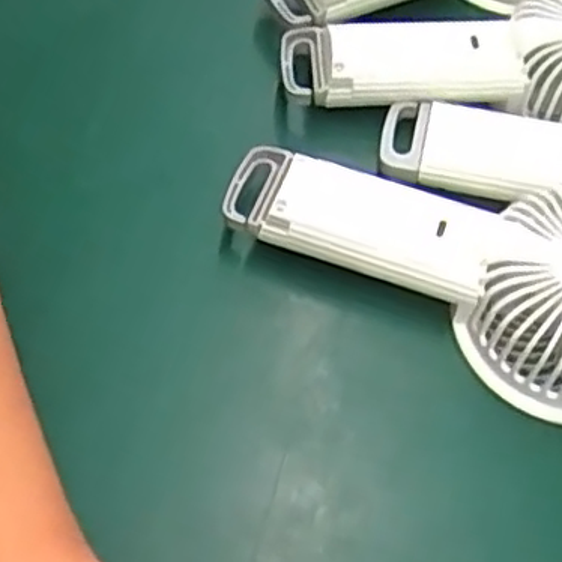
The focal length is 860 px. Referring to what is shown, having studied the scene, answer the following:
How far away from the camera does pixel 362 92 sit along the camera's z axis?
37.2cm

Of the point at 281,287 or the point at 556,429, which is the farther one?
the point at 281,287

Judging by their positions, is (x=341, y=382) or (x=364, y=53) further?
(x=364, y=53)

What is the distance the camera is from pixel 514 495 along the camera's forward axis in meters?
0.31

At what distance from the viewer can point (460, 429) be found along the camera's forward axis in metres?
0.32

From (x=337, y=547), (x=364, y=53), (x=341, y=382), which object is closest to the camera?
(x=337, y=547)

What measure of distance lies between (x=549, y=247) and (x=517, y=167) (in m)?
0.05

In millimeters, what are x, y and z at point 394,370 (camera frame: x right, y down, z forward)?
(44, 34, 329)

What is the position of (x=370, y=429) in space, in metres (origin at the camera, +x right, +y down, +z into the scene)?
(0.033, 0.054, 0.316)

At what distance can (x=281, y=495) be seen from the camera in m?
0.30

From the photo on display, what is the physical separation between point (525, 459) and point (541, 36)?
0.604 ft

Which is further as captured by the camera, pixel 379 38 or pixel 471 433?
pixel 379 38

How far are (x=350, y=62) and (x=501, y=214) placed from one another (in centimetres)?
9.7

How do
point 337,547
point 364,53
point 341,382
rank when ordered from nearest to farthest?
point 337,547
point 341,382
point 364,53

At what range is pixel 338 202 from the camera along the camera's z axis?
0.33 meters

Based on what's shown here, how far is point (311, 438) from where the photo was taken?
315 millimetres

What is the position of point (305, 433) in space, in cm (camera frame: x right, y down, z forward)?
(0.9, 5.5, 31.6)

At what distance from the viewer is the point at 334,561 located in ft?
0.96

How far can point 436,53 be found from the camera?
37.3cm

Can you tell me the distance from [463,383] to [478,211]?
0.221ft

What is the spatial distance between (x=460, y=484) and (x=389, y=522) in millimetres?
30

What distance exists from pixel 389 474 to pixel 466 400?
0.04 meters

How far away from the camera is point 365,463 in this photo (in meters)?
0.31
